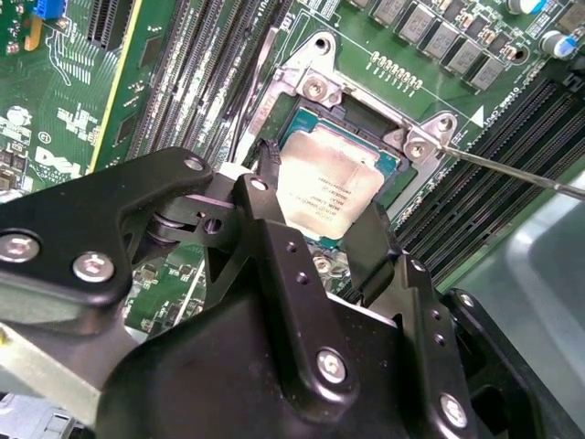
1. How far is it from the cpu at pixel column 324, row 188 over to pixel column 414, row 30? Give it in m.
0.065
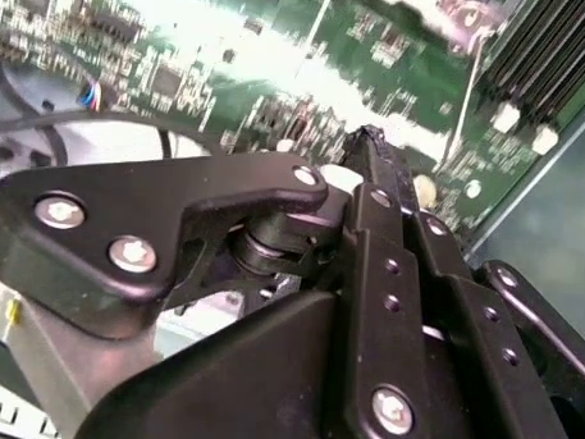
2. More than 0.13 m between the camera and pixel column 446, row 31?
Yes
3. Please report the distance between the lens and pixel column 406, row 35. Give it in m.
0.202
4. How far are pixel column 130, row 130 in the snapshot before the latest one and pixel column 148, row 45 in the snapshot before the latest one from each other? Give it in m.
0.037
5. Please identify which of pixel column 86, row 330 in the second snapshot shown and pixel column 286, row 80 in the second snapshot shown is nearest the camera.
pixel column 86, row 330 in the second snapshot shown
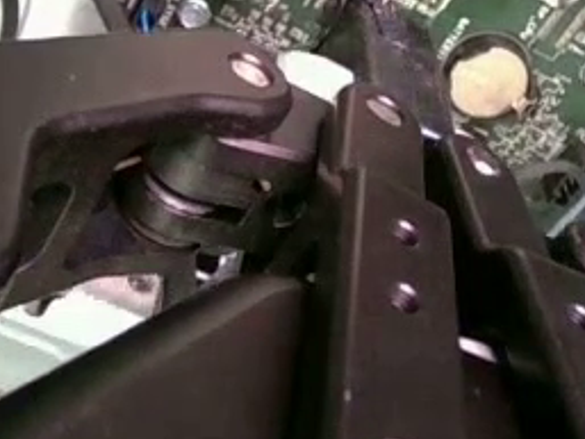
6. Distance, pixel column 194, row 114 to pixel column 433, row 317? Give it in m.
0.038
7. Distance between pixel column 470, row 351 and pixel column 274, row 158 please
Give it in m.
0.034
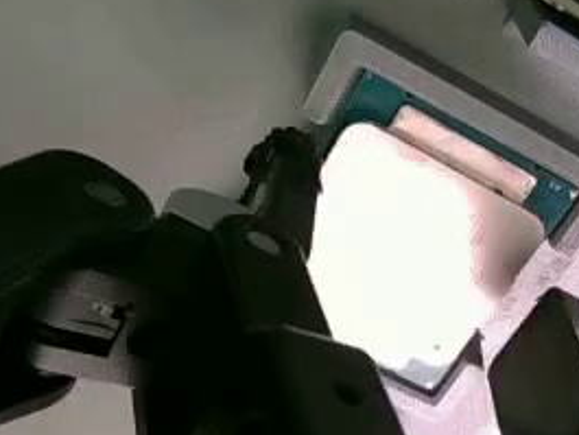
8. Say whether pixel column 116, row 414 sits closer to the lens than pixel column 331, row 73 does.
No
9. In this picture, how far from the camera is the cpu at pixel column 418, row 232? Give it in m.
0.160
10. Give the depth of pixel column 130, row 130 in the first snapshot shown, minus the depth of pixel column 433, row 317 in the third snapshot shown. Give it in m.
0.052
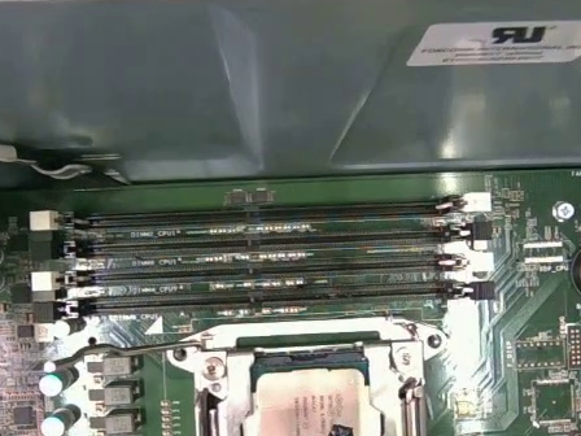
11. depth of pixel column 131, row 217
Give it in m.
0.190
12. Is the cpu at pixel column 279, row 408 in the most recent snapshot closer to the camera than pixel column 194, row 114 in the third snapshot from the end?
No
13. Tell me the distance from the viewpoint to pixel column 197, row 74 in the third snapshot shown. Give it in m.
0.110
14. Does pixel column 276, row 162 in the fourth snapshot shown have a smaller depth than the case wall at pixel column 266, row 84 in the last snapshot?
No
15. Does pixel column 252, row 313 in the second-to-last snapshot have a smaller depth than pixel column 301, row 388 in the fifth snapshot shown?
Yes
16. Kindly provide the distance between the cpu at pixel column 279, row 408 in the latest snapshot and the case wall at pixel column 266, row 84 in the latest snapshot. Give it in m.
0.120
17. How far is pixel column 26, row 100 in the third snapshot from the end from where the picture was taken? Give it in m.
0.091
